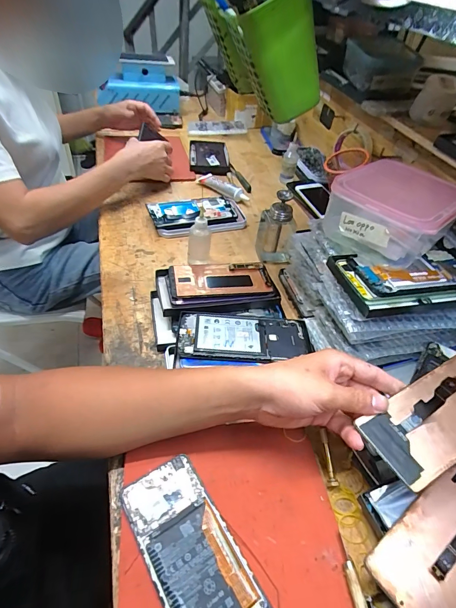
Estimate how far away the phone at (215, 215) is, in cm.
66.8
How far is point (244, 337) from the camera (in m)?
0.44
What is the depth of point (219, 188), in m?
0.74
